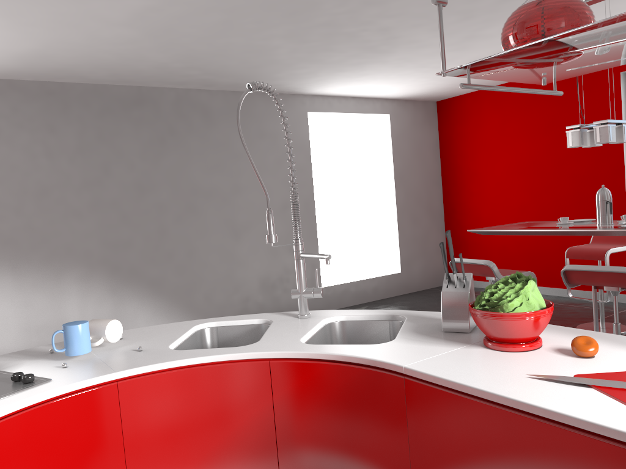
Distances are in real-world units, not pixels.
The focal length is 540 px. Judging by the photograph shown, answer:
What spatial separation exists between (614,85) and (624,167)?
2.80 feet

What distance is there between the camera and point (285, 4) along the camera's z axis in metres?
3.45

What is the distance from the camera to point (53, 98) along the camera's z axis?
4869 millimetres

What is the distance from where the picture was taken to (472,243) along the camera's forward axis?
7339mm

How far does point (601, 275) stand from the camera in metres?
2.99

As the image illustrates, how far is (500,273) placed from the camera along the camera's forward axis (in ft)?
12.2

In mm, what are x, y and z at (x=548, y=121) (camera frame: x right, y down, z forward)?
(2715, -1303, 6262)

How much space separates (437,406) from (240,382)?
0.64 metres

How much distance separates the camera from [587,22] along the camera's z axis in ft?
4.05

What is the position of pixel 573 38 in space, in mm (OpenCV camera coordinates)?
(537, -405, 1120)

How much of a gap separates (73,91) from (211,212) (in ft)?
5.67

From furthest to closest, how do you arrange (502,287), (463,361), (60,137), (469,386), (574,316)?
(574,316) → (60,137) → (502,287) → (463,361) → (469,386)

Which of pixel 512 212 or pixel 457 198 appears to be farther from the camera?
pixel 457 198

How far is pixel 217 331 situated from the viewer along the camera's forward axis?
2.20 metres

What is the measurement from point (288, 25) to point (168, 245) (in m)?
2.60

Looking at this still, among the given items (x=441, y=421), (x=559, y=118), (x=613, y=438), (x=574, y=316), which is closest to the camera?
(x=613, y=438)

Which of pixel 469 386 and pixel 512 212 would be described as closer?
pixel 469 386

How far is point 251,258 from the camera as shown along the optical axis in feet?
19.7

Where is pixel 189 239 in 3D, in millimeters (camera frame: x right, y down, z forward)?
(-1276, 47, 5586)

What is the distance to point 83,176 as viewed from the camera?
5.01 metres

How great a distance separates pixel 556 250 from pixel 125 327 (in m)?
4.84

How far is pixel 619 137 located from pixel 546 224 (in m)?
0.86

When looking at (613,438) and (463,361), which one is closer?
(613,438)
